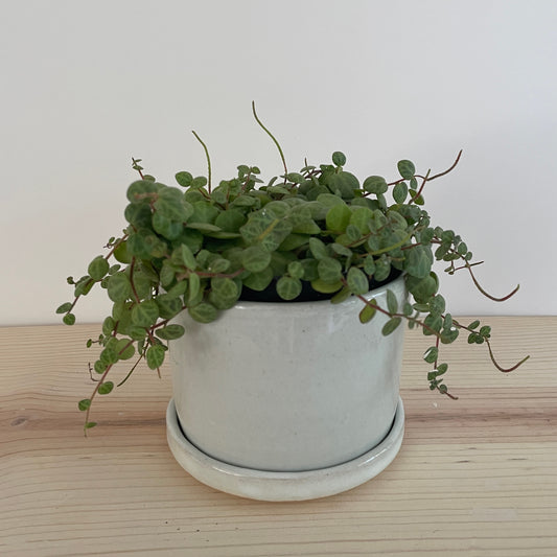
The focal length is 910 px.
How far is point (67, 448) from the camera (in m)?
0.627
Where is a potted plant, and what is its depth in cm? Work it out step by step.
Position in the image: (278, 319)
Edges: (69, 323), (516, 289)
Size in the image = sqrt((516 - 69)^2 + (323 - 289)^2) = 448 px
Actual size: about 26.4 cm
Depth = focal length * actual size / size in the image = 910 * 26.4 / 448 = 53.6 cm
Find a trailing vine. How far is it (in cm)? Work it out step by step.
Position in the image: (270, 254)
Edges: (69, 279), (516, 287)
Size in the image = sqrt((516 - 69)^2 + (287 - 279)^2) = 447 px
Actual size: about 25.7 cm
Depth = focal length * actual size / size in the image = 910 * 25.7 / 447 = 52.3 cm
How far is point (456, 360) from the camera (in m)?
0.759
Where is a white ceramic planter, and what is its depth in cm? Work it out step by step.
Position in the image: (286, 398)
Edges: (167, 421), (399, 375)
Size in the image = sqrt((399 - 167)^2 + (421 - 375)^2) = 237 px
Actual size: about 14.2 cm
Depth = focal length * actual size / size in the image = 910 * 14.2 / 237 = 54.5 cm
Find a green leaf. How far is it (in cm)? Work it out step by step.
Position in the image: (418, 261)
Edges: (418, 246), (418, 278)
Size in the image = 278 - 246 = 32 px
Actual size: about 1.9 cm
Depth = focal length * actual size / size in the image = 910 * 1.9 / 32 = 54.0 cm
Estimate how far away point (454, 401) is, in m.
0.688
